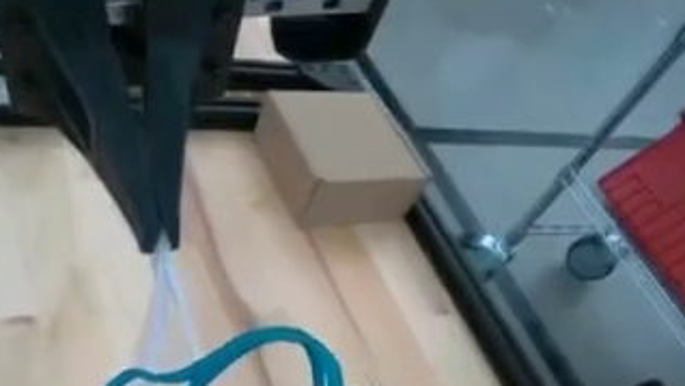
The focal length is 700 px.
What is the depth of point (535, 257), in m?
1.84
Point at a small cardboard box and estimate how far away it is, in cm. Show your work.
Location: (350, 177)
Edge pixels: (263, 158), (414, 158)
Span in pixels = 414 − 263 = 151 px
True span ≈ 12.3 cm
Distance = focal length × true span / span in pixels = 700 × 12.3 / 151 = 57.0 cm
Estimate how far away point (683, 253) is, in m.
1.25
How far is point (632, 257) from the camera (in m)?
1.36
